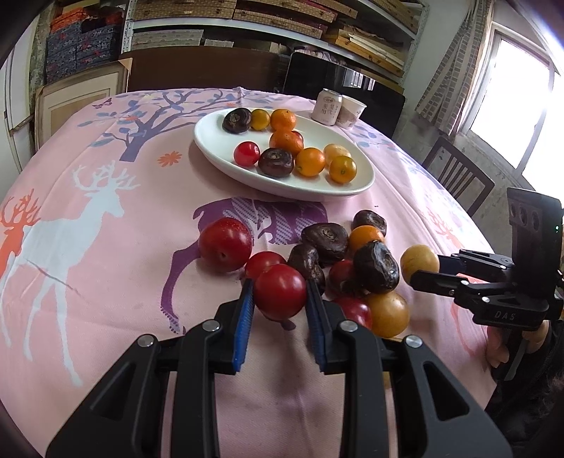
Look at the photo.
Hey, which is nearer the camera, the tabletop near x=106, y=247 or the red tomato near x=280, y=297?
the red tomato

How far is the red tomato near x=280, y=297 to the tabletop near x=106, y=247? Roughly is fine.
around 15 centimeters

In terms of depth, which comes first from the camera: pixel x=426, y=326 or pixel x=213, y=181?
pixel x=426, y=326

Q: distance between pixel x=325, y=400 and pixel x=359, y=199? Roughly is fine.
around 24 centimeters

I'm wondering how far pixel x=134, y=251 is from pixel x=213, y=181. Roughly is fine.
around 11 centimeters

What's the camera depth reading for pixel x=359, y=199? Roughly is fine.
around 28 centimeters

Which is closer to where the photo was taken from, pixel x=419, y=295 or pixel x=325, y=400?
pixel x=325, y=400

